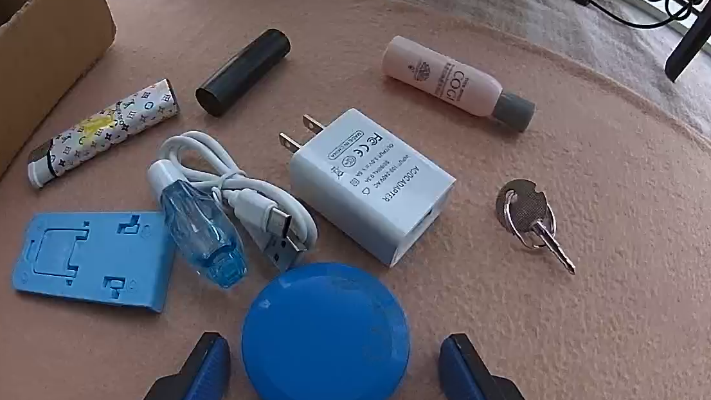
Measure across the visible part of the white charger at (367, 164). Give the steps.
Physical size ≈ 3.7 cm
Edges: (326, 219), (391, 133)
Apparent size = √((391 - 326)² + (219 - 133)²) = 108 px
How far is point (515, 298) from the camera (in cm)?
13.0
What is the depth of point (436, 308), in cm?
12.9
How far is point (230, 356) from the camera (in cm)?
12.2
